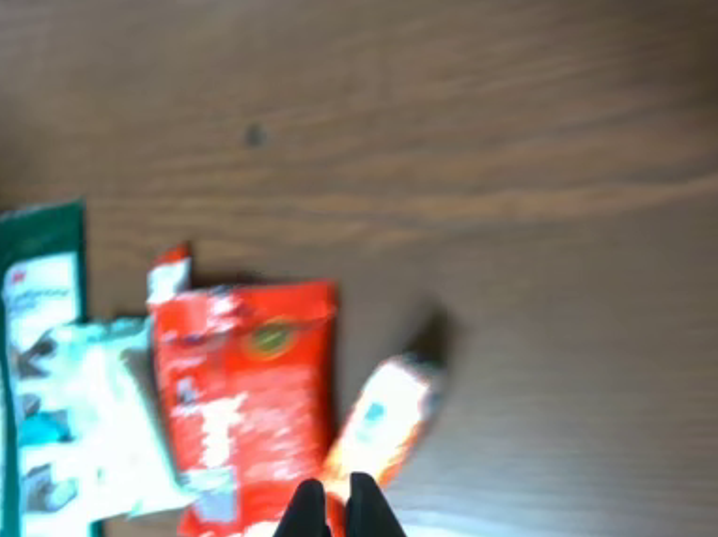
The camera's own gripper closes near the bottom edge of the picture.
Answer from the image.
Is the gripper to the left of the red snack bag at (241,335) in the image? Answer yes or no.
No.
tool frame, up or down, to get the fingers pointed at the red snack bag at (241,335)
Move the gripper down.
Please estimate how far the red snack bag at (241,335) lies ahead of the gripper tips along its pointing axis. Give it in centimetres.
About 24.7 cm, forward only.
